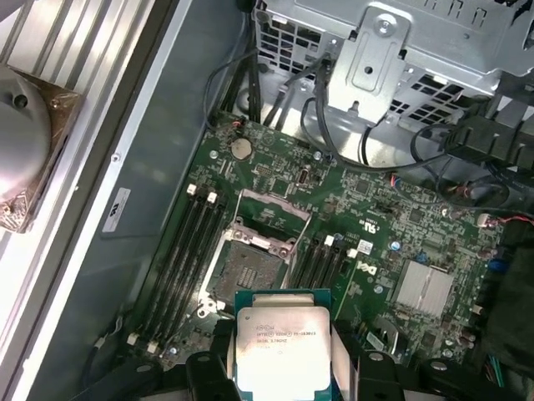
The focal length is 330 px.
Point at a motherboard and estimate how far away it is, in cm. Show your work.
Pixel: (269, 216)
Opposite edges: (167, 227), (473, 345)
Size in pixels = √((473 − 167)² + (345 − 227)²) = 328 px
Real size ≈ 30.7 cm
Distance from the camera = focal length × real size / size in pixels = 330 × 30.7 / 328 = 30.9 cm
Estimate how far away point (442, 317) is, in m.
0.31
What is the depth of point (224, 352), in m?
0.12
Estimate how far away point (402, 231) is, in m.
0.32
